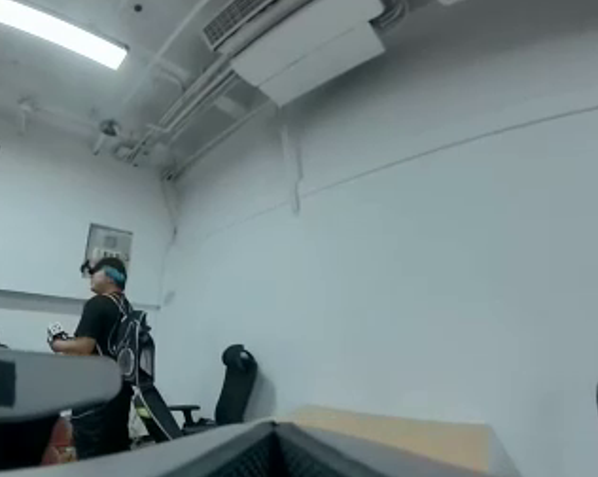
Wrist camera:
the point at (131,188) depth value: 293.9 cm
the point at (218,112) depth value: 274.2 cm
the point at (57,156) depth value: 235.4 cm
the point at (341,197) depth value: 187.4 cm
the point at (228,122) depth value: 286.3 cm
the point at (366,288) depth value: 159.8 cm
